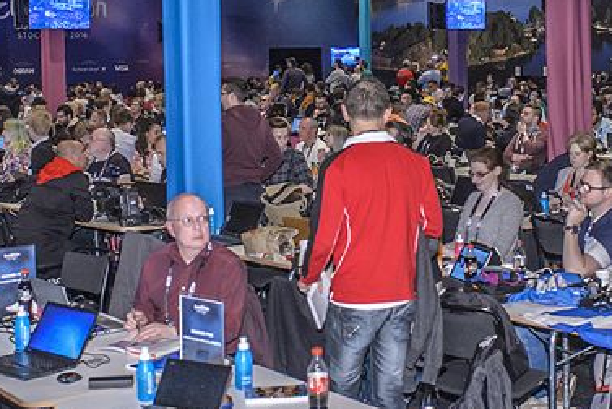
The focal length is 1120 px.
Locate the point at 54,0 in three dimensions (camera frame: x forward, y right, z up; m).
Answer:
(16.34, -3.72, 3.01)

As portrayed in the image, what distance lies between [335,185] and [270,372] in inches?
31.2

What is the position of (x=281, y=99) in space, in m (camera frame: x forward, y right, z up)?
(19.25, -0.42, 1.81)

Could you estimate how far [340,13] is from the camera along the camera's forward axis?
31157 mm

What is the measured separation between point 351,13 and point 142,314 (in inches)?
1064

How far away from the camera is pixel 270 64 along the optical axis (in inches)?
1181

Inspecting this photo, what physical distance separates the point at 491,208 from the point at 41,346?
2.97 metres

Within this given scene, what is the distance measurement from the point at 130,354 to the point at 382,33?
26.8 metres

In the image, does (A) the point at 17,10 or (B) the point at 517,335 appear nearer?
(B) the point at 517,335

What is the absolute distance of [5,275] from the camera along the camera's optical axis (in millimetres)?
5733

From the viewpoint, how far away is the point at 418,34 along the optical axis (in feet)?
98.0

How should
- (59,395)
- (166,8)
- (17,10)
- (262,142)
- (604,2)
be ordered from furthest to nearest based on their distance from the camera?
(604,2), (17,10), (262,142), (166,8), (59,395)

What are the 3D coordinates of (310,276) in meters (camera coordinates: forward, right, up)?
(4.72, 0.02, -0.30)

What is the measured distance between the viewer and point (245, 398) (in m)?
4.11

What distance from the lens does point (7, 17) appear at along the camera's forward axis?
26180 millimetres

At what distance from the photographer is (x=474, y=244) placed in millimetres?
6440

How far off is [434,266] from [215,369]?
4.86 feet

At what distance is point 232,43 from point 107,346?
80.8ft

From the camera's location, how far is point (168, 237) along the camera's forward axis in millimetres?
8152

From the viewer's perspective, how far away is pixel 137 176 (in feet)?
35.7

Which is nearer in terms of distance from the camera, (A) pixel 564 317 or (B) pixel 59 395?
(B) pixel 59 395

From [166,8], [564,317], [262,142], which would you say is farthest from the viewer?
[262,142]
